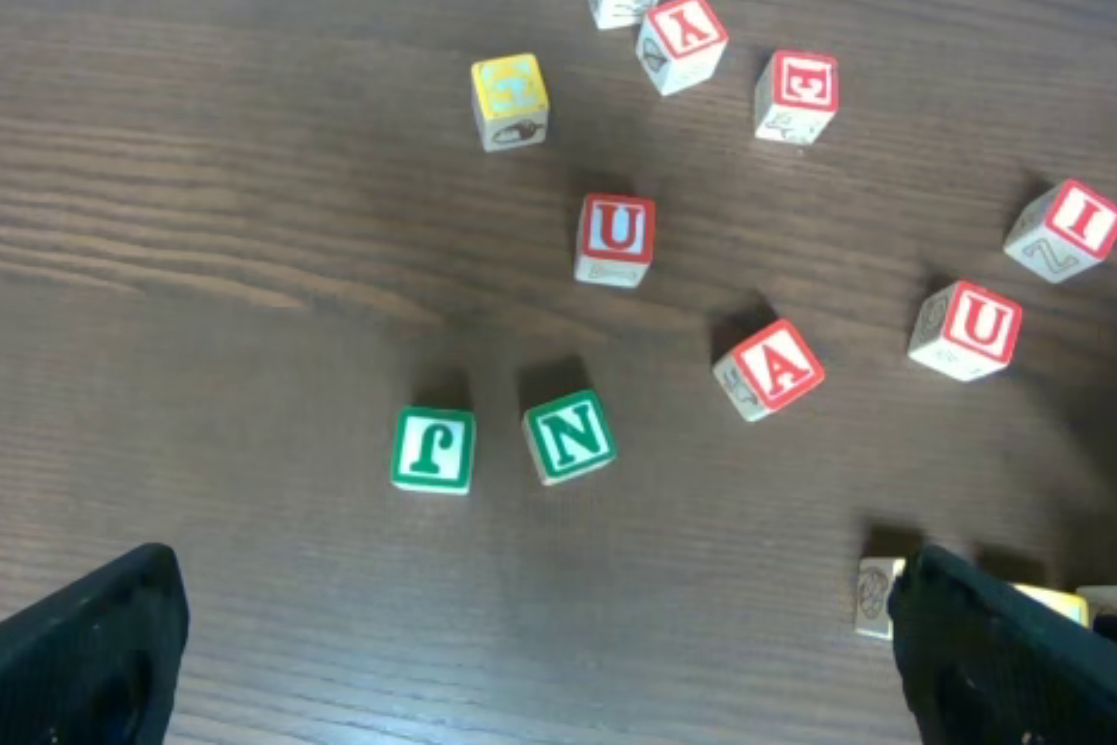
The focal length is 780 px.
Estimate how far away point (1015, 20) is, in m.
0.41
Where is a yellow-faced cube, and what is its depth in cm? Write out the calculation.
Position in the image: (508, 77)
Endpoints: (503, 57), (518, 146)
Size in pixels = √((518 − 503)² + (146 − 57)²) = 90 px
Real size ≈ 4.1 cm
Distance from the camera = focal length × real size / size in pixels = 780 × 4.1 / 90 = 35.5 cm
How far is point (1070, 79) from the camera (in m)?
0.40
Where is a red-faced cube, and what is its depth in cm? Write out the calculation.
Position in the image: (768, 372)
Endpoints: (730, 396), (806, 347)
Size in pixels = √((806 − 730)² + (396 − 347)²) = 90 px
Real size ≈ 3.7 cm
Distance from the camera = focal length × real size / size in pixels = 780 × 3.7 / 90 = 32.1 cm
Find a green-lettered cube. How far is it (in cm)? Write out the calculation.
Position in the image: (434, 439)
Endpoints: (430, 492), (436, 411)
Size in pixels = √((436 − 430)² + (492 − 411)²) = 81 px
Real size ≈ 3.1 cm
Distance from the camera = focal length × real size / size in pixels = 780 × 3.1 / 81 = 29.9 cm
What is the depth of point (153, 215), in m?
0.36
